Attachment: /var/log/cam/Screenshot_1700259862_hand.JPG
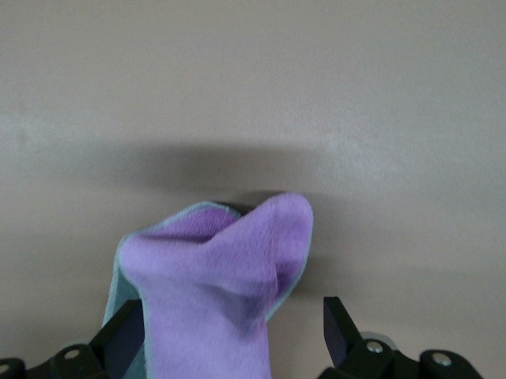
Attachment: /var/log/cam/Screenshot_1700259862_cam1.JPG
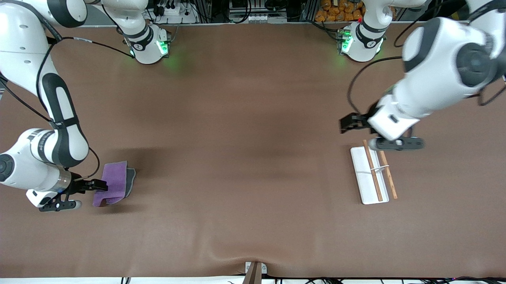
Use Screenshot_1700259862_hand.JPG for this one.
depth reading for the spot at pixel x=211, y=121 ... 20.5 cm
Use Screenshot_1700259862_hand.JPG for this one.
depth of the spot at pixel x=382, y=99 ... 19.4 cm
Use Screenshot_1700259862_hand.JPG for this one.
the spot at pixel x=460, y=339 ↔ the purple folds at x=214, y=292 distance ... 16.9 cm
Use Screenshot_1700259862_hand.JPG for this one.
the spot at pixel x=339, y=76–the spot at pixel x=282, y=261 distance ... 12.4 cm
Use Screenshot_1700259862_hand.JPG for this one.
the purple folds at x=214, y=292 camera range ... 19.3 cm
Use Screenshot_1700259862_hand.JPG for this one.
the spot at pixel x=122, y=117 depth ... 21.0 cm
